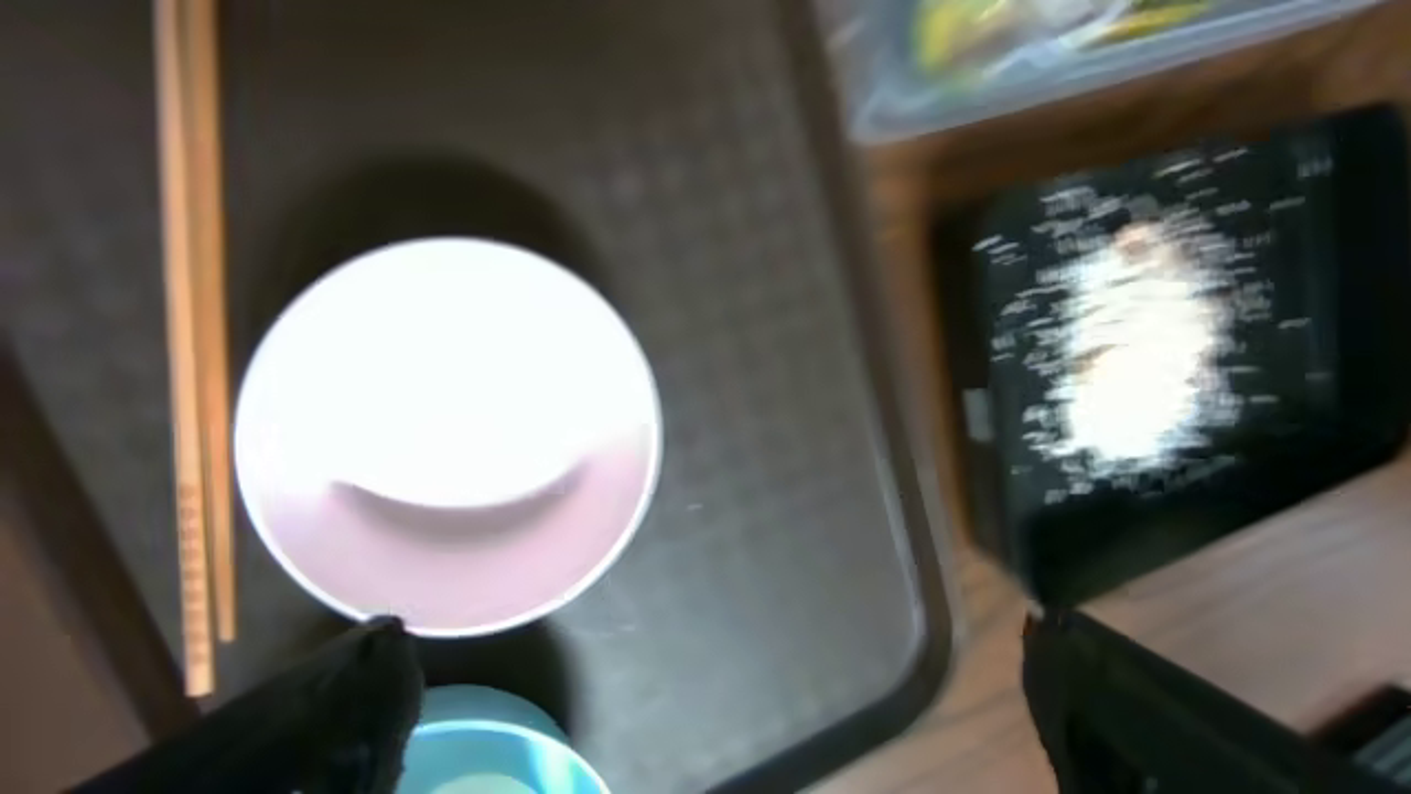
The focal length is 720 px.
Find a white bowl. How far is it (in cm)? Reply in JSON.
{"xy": [446, 433], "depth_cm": 25.3}
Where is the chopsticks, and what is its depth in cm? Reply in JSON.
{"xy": [195, 331], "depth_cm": 22.5}
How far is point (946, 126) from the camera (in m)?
0.30
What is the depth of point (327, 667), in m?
0.08
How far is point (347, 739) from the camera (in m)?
0.08
